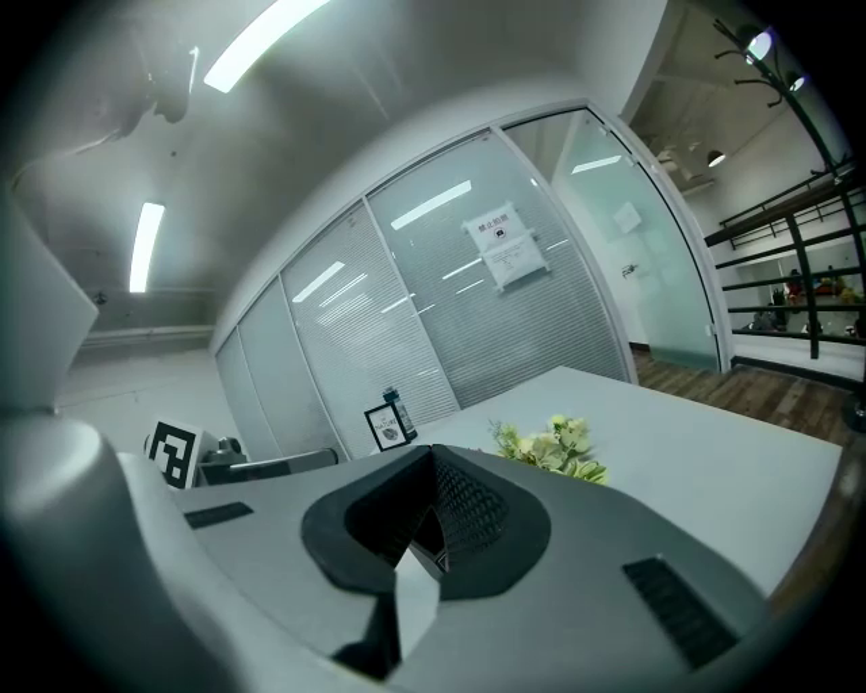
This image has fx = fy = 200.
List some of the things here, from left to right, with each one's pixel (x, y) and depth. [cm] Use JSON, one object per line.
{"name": "black framed sign", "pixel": [389, 431], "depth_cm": 86.0}
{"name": "ceiling light", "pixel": [464, 187], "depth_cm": 116.4}
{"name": "white paper notice", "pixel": [499, 226], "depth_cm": 112.1}
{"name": "white paper notice", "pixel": [516, 259], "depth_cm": 111.5}
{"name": "green and white flowers", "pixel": [564, 447], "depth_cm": 34.2}

